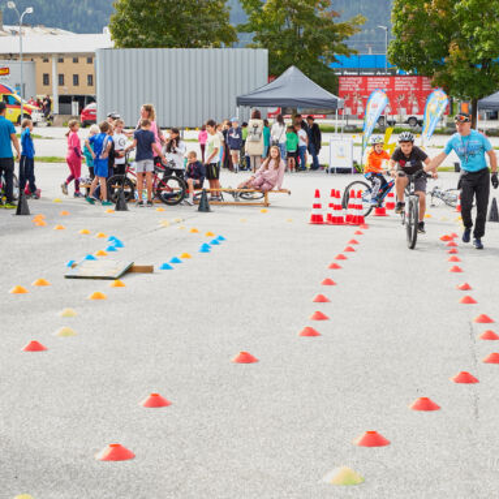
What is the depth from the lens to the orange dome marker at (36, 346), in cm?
707.8
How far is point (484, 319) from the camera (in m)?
8.469
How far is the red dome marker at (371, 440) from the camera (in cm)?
509.0
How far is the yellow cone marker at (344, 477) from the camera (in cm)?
453.5
